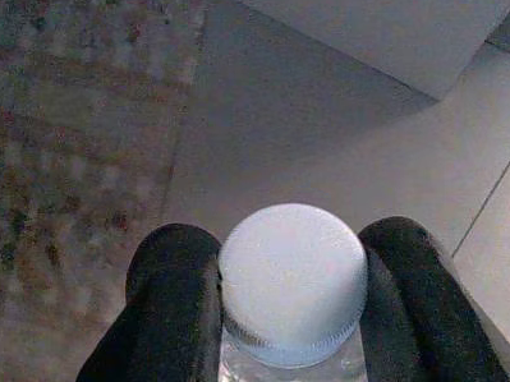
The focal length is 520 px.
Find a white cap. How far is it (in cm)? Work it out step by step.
Pixel: (293, 261)
Opposite edges: (292, 205), (292, 367)
Span in the image = 367 − 205 = 162 px
Physical span ≈ 2.9 cm
Depth = focal length × physical span / span in the image = 520 × 2.9 / 162 = 9.3 cm
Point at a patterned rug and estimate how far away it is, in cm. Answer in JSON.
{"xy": [54, 97], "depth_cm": 70.7}
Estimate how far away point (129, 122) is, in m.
0.689
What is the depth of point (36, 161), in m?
0.710
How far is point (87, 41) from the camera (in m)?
0.699
